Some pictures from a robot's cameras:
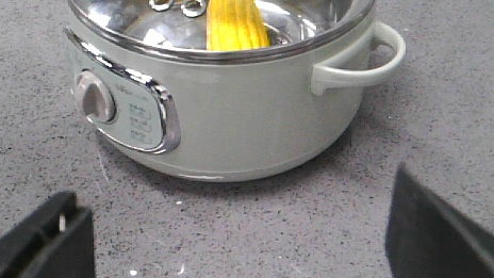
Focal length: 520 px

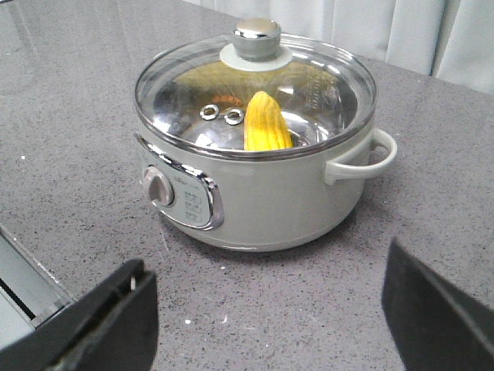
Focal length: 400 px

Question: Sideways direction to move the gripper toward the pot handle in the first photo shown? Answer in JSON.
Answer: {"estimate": "right"}

